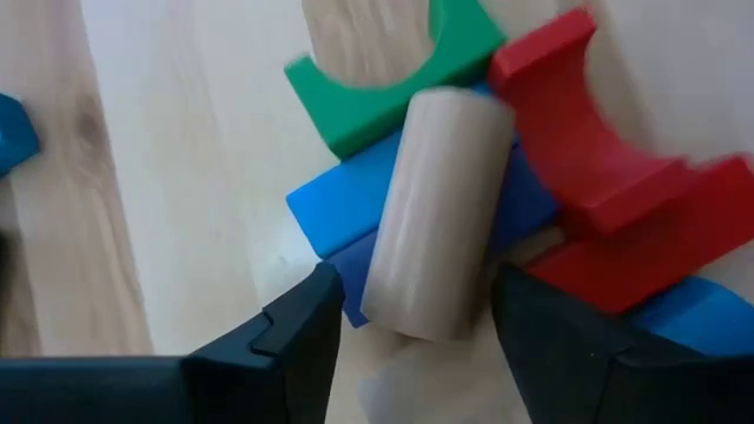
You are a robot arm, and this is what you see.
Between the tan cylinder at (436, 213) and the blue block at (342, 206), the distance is 3.8 cm.
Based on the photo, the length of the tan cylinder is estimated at 6.1 cm.
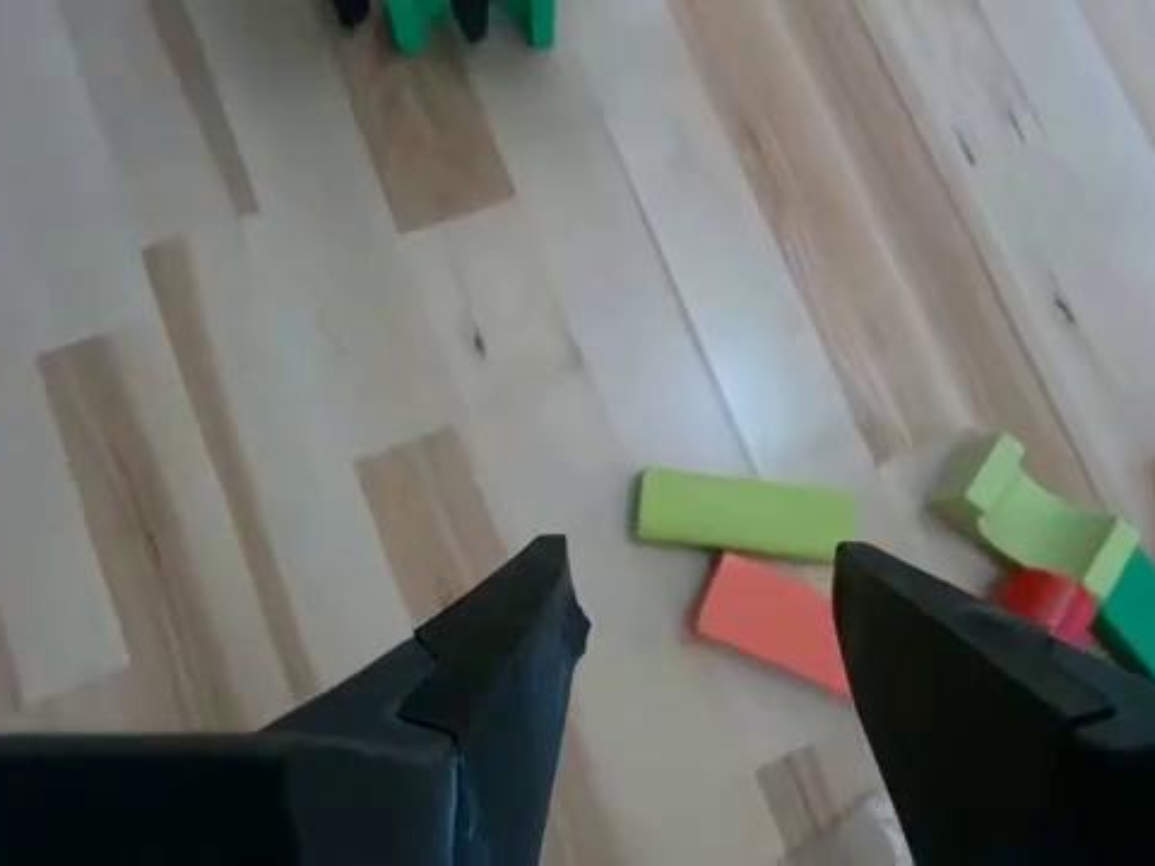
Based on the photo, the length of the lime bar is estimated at 7.8 cm.
